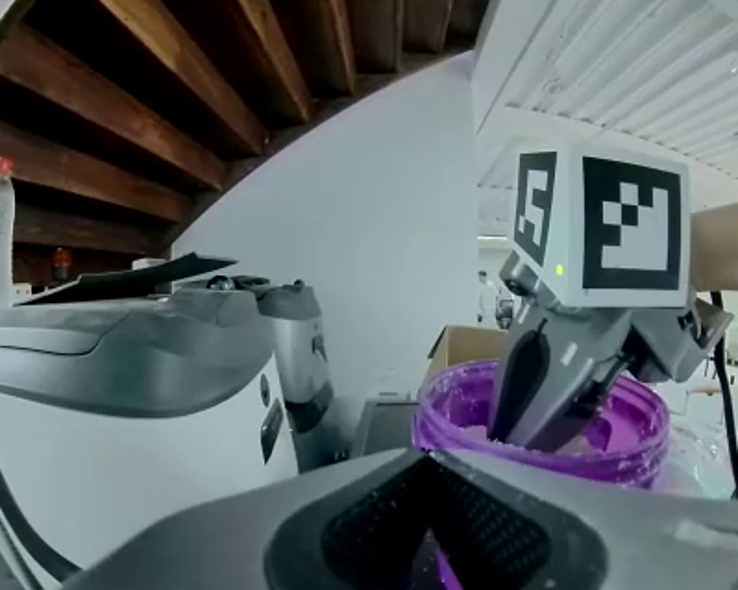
Looking at this photo, is the surface at <274, 161> or the surface at <546, 184> farther from where the picture was taken?
1. the surface at <546, 184>
2. the surface at <274, 161>
Answer:
2
Please compute the straight-line distance between the surface at <230, 274> and the surface at <228, 121>.
1. 1.1 meters
2. 2.4 meters
3. 0.7 meters
4. 1.6 meters
Answer:
3
The surface at <230, 274> vs the surface at <228, 121>: is the first one farther from the camera?
1. No
2. Yes
Answer:
2
How much distance separates the camera from the surface at <363, 285>?
1. 2.6 meters
2. 4.9 meters
3. 1.4 meters
4. 9.1 meters
Answer:
3
